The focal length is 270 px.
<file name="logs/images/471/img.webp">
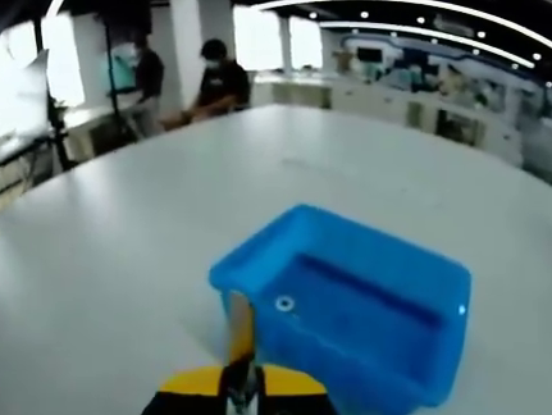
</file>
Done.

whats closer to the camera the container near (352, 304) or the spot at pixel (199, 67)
container near (352, 304)
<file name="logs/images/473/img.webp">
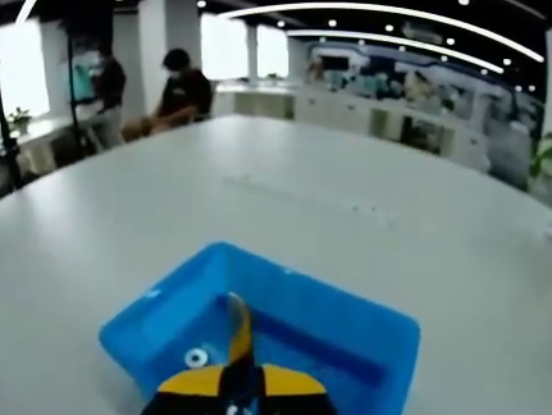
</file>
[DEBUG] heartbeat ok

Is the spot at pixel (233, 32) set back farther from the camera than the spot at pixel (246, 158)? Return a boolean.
true
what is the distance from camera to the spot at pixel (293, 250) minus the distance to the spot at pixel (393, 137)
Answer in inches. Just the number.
-132.1
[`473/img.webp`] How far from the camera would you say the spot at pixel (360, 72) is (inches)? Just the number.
178.3
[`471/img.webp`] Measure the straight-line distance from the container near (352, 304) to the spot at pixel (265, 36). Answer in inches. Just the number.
211.2
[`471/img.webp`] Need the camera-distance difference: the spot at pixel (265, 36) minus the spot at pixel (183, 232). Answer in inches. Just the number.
161.9
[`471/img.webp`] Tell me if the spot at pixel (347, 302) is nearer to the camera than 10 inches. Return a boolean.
true
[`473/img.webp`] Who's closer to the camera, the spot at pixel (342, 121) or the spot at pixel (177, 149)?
spot at pixel (177, 149)
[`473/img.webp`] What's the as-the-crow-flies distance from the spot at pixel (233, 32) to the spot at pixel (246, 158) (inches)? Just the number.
197.9
